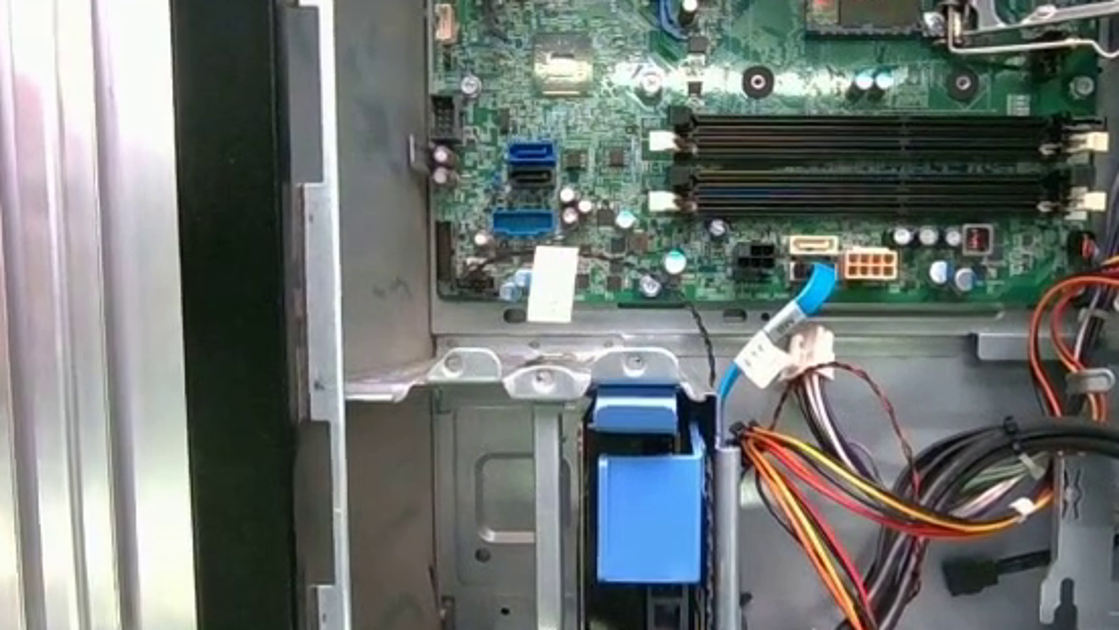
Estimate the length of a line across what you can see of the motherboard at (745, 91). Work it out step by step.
Physical span: about 24.0 cm
Edges: (431, 91), (1095, 91)
Span in the image = 1095 - 431 = 664 px
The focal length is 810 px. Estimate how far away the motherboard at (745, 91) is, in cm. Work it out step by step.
Distance = focal length * physical span / span in the image = 810 * 24.0 / 664 = 29.3 cm
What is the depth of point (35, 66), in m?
0.31
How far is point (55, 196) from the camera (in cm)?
31.4
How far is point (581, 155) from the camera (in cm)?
29.1
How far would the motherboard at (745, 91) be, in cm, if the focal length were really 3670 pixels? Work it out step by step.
Distance = focal length * physical span / span in the image = 3670 * 24.0 / 664 = 132.7 cm
